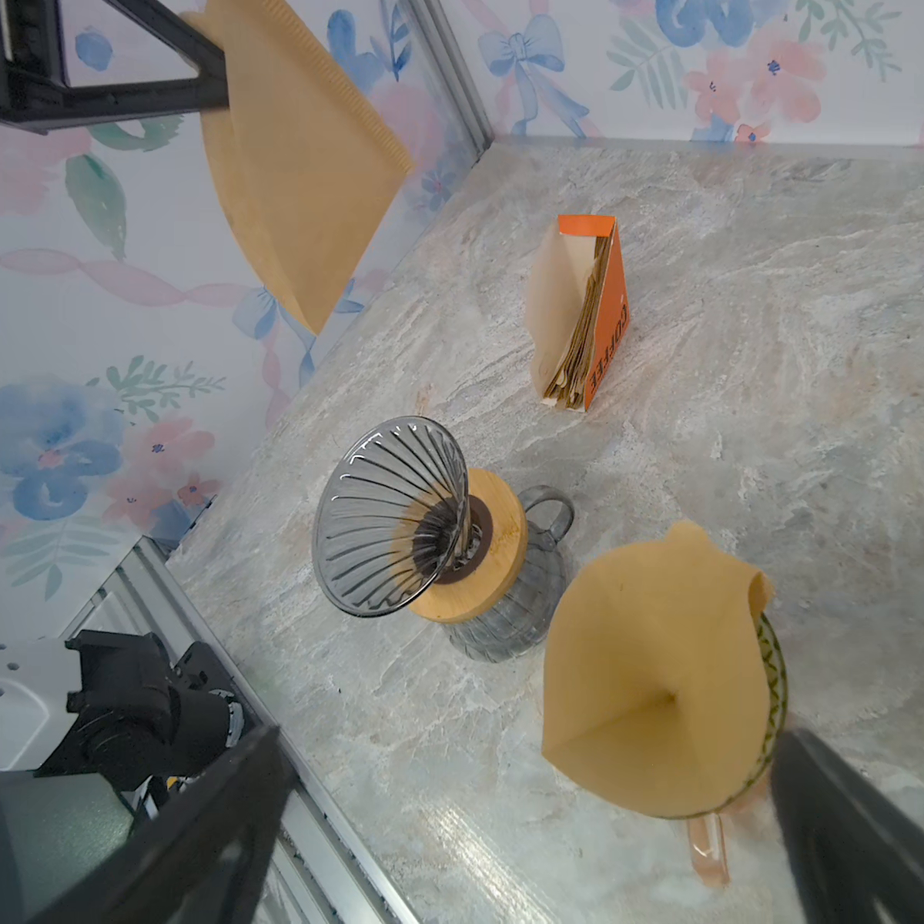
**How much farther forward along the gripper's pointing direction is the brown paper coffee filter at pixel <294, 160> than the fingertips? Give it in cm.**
The brown paper coffee filter at pixel <294, 160> is 20.3 cm ahead.

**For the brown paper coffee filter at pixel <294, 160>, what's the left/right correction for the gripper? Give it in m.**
Roughly 0.102 m to the left.

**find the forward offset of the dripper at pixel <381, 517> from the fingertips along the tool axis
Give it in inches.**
Around 8.9 in forward.

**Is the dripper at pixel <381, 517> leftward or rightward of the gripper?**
For the dripper at pixel <381, 517>, it's left.

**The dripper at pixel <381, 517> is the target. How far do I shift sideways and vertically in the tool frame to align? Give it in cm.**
The in-plane displacement from the gripper axis to the dripper at pixel <381, 517> amounts to 9.4 cm to the left and 9.5 cm down.

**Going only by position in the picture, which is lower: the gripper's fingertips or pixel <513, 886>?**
Pixel <513, 886> is lower in the picture.

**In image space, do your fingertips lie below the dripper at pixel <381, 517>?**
Yes.

